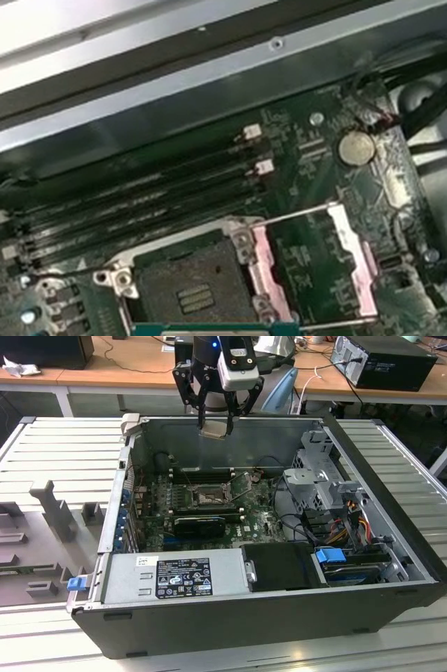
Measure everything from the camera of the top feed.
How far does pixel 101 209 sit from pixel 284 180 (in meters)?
0.105

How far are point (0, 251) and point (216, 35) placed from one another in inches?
8.07

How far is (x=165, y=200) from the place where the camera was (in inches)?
13.39

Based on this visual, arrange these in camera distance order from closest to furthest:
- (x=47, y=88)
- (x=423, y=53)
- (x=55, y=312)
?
(x=47, y=88), (x=55, y=312), (x=423, y=53)

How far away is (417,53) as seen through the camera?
0.355 m

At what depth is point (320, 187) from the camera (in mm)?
347

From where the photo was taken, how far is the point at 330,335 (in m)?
0.340

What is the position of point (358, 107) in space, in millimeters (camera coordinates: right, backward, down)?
(77, -353, -35)

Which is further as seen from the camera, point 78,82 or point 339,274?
point 339,274

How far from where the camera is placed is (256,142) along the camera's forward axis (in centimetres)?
33.2

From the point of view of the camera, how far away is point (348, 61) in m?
0.308

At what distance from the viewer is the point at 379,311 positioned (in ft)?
1.125

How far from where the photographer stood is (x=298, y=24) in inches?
7.94

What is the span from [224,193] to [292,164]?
0.139ft

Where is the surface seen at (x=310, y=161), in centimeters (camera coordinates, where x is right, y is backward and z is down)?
(4.9, -34.8, -0.4)

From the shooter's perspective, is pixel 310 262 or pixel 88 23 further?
pixel 88 23

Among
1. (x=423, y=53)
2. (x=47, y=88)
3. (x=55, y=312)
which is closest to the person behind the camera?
(x=47, y=88)

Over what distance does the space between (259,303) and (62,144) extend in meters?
0.141

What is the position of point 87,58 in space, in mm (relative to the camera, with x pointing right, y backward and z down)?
(-84, -366, -68)

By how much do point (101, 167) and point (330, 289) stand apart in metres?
0.147

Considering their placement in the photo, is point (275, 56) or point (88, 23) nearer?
point (275, 56)

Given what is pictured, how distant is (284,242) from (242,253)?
0.025 m

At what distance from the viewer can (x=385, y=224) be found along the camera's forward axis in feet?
1.139
